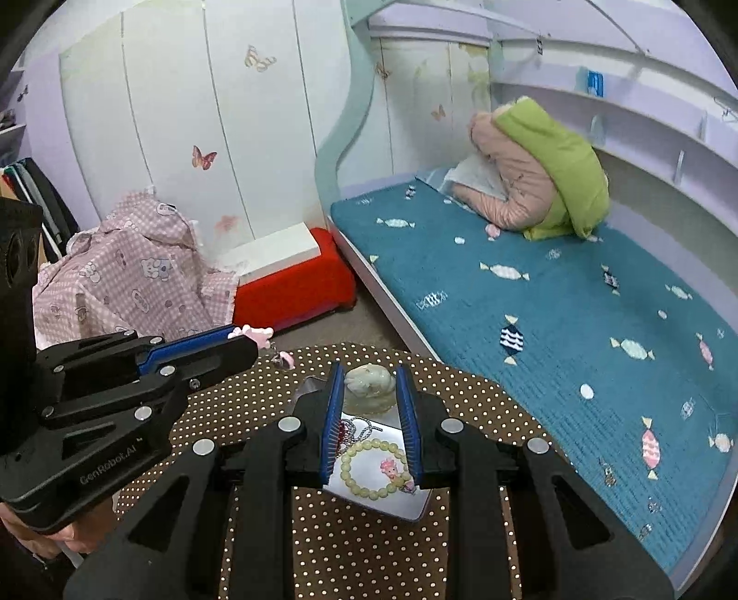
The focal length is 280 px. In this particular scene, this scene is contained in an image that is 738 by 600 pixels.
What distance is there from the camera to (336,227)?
1.283 metres

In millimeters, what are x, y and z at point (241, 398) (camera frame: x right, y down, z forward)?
(-164, 125, 324)

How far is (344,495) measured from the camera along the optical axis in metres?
0.175

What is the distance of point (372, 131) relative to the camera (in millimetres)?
1245

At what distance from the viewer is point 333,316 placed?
1.414 metres

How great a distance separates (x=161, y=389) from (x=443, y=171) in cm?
159.8

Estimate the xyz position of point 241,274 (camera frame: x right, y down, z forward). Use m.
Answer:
(-0.538, -0.110, 1.117)

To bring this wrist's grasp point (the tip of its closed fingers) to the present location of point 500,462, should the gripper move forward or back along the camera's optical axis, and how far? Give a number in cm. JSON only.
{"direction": "back", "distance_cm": 6.5}

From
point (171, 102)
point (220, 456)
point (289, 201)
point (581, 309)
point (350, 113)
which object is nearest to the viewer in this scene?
point (220, 456)

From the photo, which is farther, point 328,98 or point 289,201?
point 289,201

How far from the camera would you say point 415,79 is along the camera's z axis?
112.6 centimetres

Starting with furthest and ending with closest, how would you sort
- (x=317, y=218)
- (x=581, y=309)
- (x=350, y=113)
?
1. (x=317, y=218)
2. (x=350, y=113)
3. (x=581, y=309)

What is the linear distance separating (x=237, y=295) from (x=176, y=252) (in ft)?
1.052

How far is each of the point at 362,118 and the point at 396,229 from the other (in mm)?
608

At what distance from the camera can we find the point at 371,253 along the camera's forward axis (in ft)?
3.419

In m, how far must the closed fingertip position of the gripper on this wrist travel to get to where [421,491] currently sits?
0.115

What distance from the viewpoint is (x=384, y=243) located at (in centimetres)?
106.9

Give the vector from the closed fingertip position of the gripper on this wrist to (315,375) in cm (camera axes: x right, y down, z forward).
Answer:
(-6.7, 5.4, 20.8)

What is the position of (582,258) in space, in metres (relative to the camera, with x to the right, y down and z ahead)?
(0.825, -0.163, 0.860)

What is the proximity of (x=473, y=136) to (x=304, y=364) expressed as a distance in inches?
48.03

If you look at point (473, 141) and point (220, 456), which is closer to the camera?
point (220, 456)

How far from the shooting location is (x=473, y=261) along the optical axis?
36.46 inches

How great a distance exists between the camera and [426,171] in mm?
1453

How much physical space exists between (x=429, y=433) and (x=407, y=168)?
1574mm

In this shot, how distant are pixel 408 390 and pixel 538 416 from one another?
57.6 centimetres

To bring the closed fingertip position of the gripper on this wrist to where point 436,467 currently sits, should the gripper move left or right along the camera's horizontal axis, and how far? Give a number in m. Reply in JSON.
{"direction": "right", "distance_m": 0.017}

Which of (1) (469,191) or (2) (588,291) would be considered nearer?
(2) (588,291)
